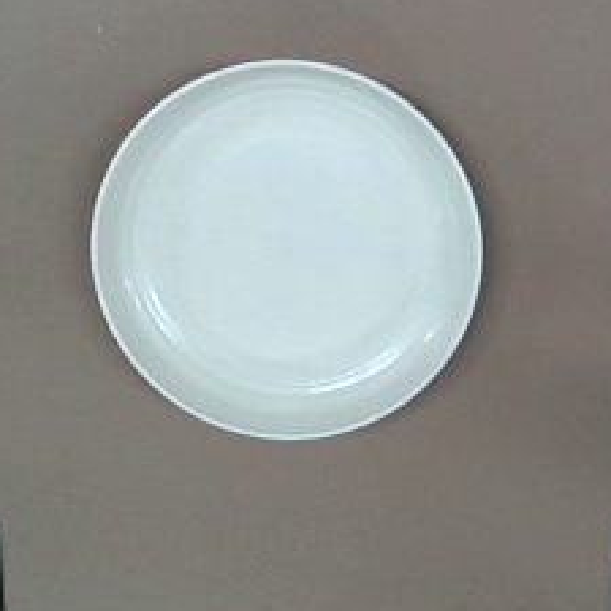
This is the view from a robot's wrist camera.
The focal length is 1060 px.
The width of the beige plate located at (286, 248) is 20 cm.
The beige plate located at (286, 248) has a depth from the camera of 55 cm.
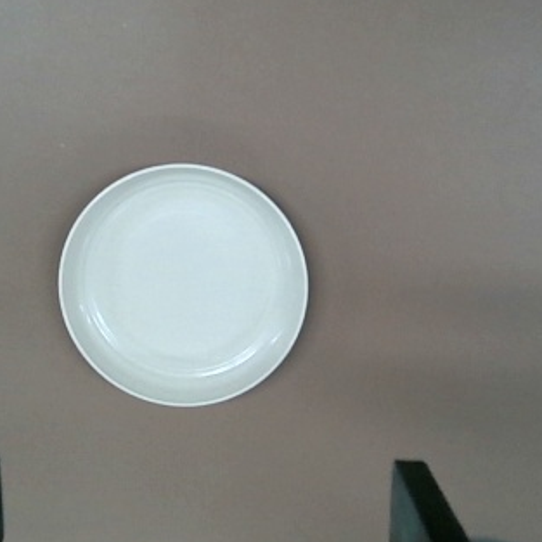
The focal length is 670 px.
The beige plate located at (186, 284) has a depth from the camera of 55 cm.
